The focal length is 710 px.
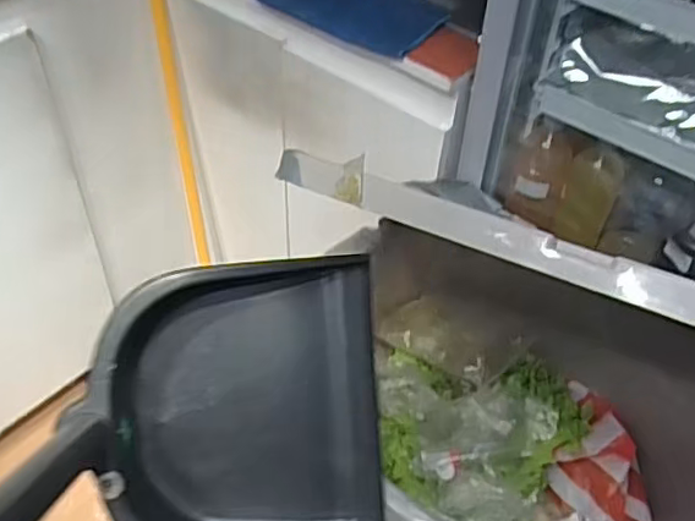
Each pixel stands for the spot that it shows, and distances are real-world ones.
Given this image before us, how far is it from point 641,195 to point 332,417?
585 mm

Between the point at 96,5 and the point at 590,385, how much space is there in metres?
0.938

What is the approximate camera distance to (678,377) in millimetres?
884

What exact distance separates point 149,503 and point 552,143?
0.716m

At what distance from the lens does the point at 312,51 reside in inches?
40.42

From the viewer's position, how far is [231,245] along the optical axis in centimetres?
141.9

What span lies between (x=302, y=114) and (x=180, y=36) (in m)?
0.277

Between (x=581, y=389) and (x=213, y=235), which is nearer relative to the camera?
(x=581, y=389)

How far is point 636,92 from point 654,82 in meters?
0.024

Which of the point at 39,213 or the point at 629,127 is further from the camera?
the point at 39,213

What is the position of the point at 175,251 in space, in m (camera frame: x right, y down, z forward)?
(-0.339, -0.018, 1.419)

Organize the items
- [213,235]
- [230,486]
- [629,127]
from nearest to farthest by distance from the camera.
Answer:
1. [230,486]
2. [629,127]
3. [213,235]

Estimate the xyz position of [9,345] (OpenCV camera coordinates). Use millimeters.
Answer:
(-617, 156, 1321)

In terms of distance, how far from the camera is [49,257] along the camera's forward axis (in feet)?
4.258

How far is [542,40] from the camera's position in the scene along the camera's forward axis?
938 mm

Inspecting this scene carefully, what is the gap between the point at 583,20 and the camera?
2.974 ft

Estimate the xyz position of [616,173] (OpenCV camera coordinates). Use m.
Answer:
(0.374, -0.122, 0.971)

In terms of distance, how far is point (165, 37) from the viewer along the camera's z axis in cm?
121.8

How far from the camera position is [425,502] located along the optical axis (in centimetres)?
81.5

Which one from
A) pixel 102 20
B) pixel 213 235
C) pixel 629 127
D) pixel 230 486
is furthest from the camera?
pixel 213 235

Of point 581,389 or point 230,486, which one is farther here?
point 581,389

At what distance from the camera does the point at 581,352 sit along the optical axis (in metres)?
0.983

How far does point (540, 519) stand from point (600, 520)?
0.229 ft
